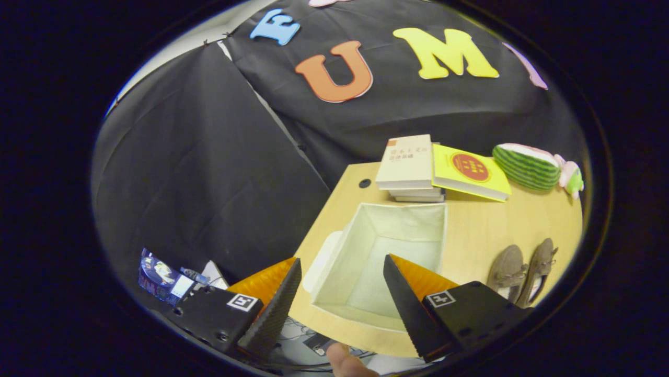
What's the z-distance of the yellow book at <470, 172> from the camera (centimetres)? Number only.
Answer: 40.1
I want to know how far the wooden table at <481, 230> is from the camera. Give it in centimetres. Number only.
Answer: 34.0
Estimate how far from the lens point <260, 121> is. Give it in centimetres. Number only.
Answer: 77.3
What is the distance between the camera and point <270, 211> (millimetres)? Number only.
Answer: 892
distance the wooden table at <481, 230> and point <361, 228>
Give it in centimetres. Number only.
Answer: 33.7
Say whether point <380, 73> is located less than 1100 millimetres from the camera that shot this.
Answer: yes
